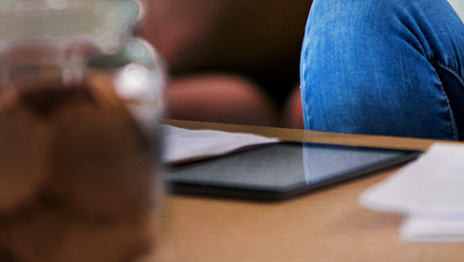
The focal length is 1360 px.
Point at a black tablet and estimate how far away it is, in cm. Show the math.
Pixel: (279, 169)
Edges: (169, 181), (420, 152)
Apparent size = sqrt((420 - 169)**2 + (181 - 152)**2) = 253 px
Real size ~ 19.5 cm
Depth = focal length * real size / apparent size = 1360 * 19.5 / 253 = 104.8 cm
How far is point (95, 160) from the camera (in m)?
0.667
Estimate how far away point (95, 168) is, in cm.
66.7
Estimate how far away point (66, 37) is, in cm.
67.0
